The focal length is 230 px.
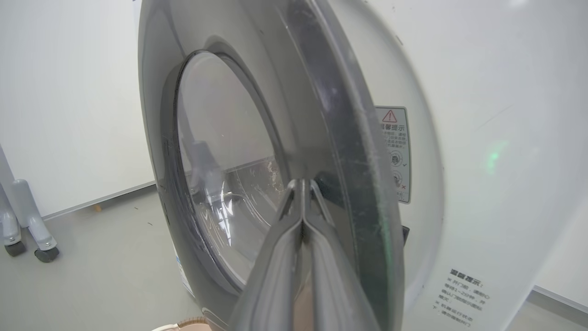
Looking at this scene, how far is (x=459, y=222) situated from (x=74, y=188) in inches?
45.59

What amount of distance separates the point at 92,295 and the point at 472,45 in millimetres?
911

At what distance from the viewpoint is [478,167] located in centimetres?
14.6

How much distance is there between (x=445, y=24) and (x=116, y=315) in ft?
2.694

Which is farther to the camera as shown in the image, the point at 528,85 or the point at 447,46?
the point at 447,46

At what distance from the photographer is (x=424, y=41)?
0.479ft

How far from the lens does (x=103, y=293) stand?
61.0cm

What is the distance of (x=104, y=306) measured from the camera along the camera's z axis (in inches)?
22.70

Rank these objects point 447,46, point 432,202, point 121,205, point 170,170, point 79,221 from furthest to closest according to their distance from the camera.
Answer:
point 121,205, point 79,221, point 170,170, point 432,202, point 447,46

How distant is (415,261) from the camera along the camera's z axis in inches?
7.61

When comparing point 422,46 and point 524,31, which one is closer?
point 524,31

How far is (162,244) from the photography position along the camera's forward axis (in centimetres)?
80.8

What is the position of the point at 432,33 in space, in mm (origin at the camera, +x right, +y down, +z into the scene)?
(90, -95, 142)

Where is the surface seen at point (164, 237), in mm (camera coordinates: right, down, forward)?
(-483, 215, 840)

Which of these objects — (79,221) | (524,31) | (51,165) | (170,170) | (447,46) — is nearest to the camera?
(524,31)

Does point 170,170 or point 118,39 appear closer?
point 170,170

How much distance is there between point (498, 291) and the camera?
0.507 ft

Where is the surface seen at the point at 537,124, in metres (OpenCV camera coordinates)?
(0.136, -0.030, 0.118)

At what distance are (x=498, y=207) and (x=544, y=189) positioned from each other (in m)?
0.026

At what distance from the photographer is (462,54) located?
0.443ft

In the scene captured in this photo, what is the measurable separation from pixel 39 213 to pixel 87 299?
37.5 centimetres

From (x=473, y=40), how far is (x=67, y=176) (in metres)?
1.147

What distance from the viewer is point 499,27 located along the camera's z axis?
0.385 ft
